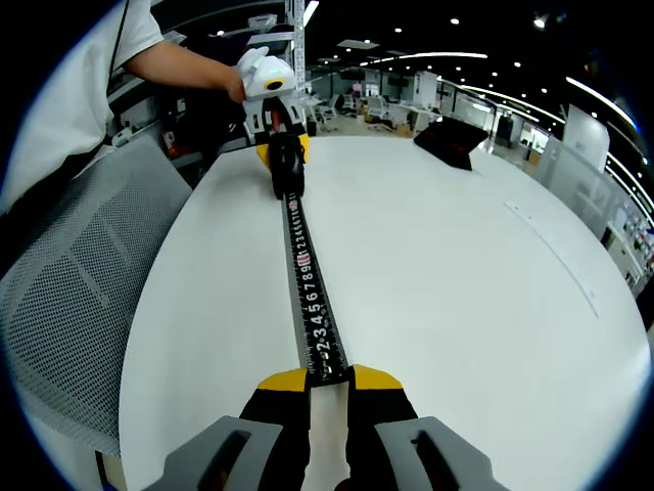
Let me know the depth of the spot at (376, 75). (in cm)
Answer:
Approx. 398.4 cm
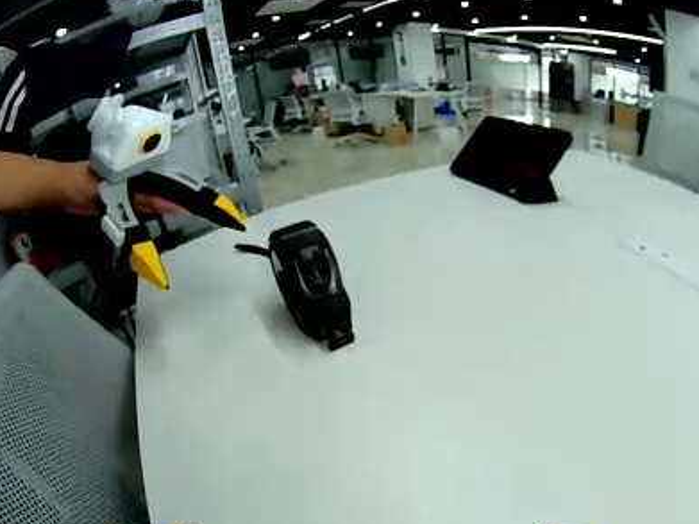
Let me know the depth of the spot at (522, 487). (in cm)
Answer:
Approx. 16.8 cm
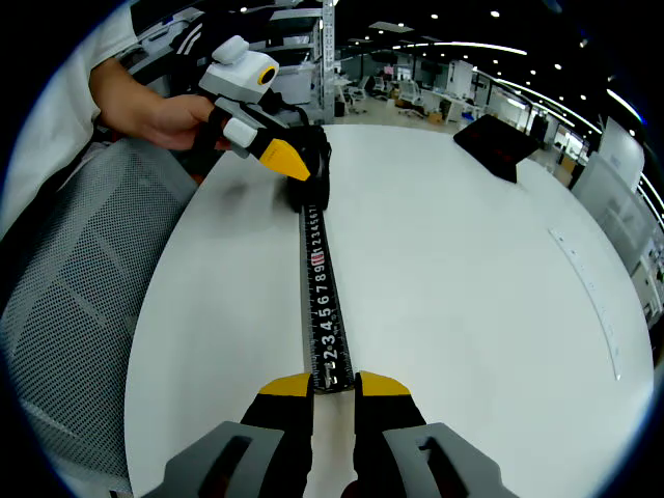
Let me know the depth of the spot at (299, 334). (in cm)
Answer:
Approx. 14.8 cm
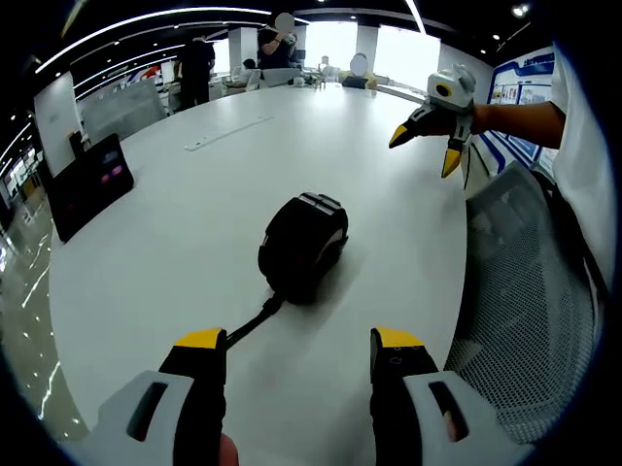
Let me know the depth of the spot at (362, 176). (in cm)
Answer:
Approx. 35.7 cm
